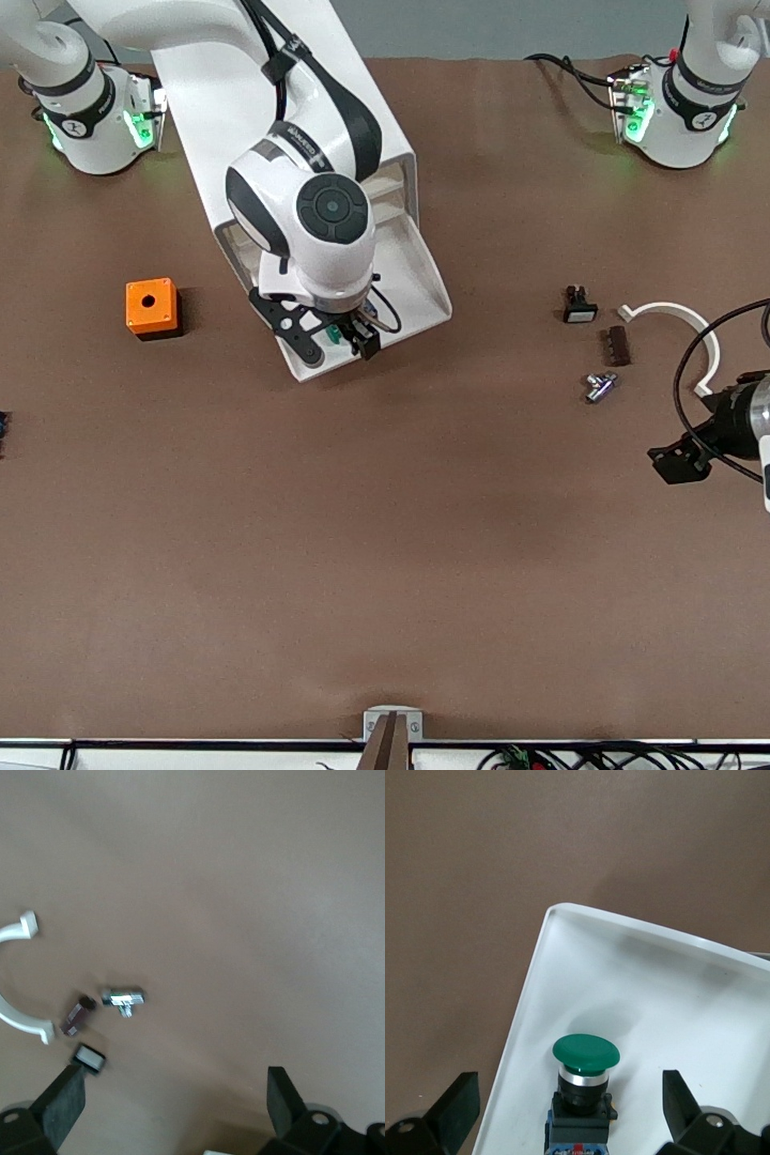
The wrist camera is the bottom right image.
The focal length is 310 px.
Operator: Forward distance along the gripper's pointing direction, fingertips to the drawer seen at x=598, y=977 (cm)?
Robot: 3.2
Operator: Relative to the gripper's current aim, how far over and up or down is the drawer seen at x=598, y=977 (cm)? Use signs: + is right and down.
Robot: [1.6, -4.8]
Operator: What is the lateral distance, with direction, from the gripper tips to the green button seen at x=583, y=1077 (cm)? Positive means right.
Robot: 0.7
